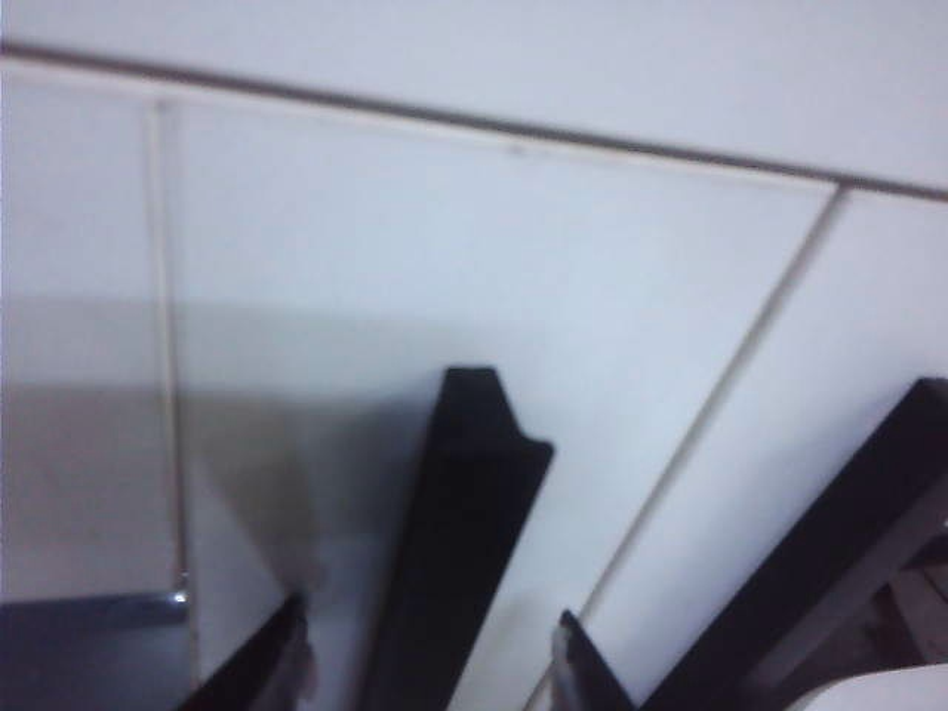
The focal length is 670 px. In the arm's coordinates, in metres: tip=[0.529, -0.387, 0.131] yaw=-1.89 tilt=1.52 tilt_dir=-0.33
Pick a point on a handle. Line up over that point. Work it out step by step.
Handle: at (459, 533)
Spot straight below the gripper: (420, 626)
Error right in the picture ≈ 0.002 m
Error up in the picture ≈ -0.003 m
Picture right, in the arm's axes = (cos(yaw), sin(yaw)) = (cos(-1.89), sin(-1.89)) = (-0.314, -0.949)
Picture up, in the arm's axes = (-sin(yaw), cos(yaw)) = (0.949, -0.314)
Move = error right × picture right + error up × picture up = 0.002 × (-0.314, -0.949) + (-0.003) × (0.949, -0.314) = (-0.003, -0.001) m
Target = tip + move = (0.529, -0.387) + (-0.003, -0.001) = (0.526, -0.388) m
Distance to move = √((-0.003)² + (-0.001)²) = 0.003 m
Lined up before moving (within 0.02 m)? 0.003 < 0.02, so yes
